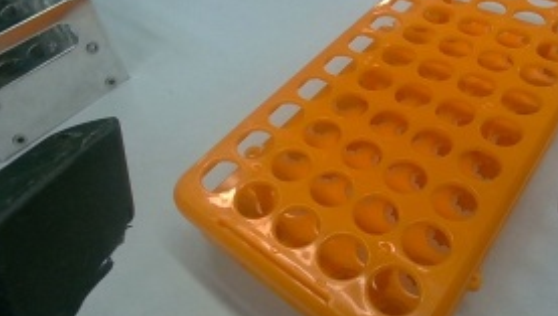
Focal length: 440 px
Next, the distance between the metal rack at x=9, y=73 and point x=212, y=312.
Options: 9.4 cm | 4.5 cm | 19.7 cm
19.7 cm
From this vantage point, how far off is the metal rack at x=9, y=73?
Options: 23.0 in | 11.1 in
11.1 in
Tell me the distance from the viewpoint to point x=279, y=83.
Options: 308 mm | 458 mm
308 mm
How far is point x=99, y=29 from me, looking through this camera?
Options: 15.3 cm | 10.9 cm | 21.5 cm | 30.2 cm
30.2 cm
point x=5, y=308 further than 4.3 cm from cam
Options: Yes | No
Yes
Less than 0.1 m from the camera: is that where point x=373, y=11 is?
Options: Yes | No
No
